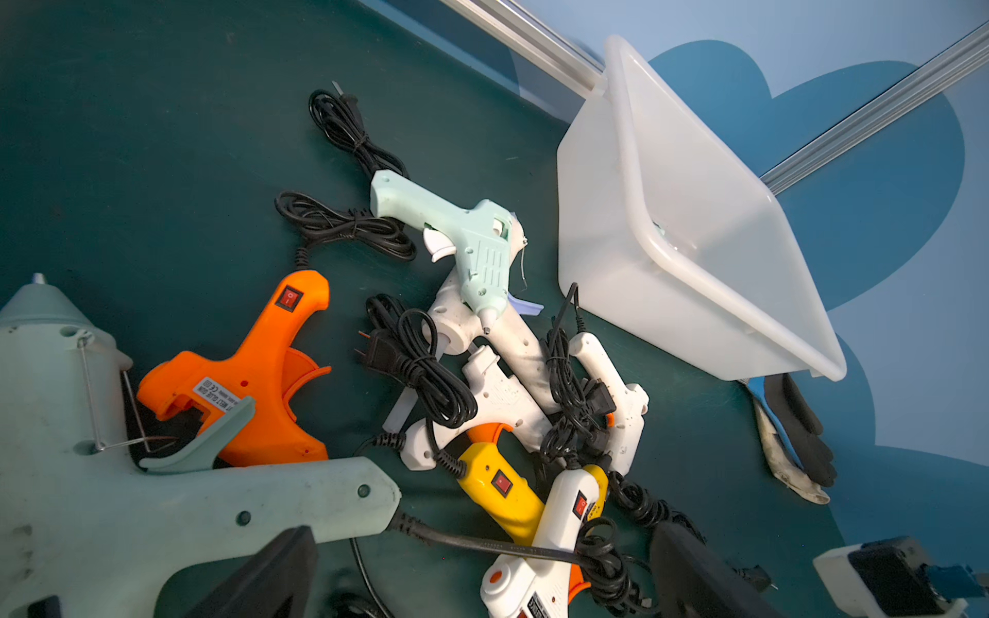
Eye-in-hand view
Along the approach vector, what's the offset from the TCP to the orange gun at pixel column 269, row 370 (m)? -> 0.091 m
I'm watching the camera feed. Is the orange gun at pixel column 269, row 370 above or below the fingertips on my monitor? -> above
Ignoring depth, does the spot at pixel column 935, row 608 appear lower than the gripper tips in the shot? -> yes
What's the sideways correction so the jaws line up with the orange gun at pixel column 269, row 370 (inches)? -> left: 4.6 in
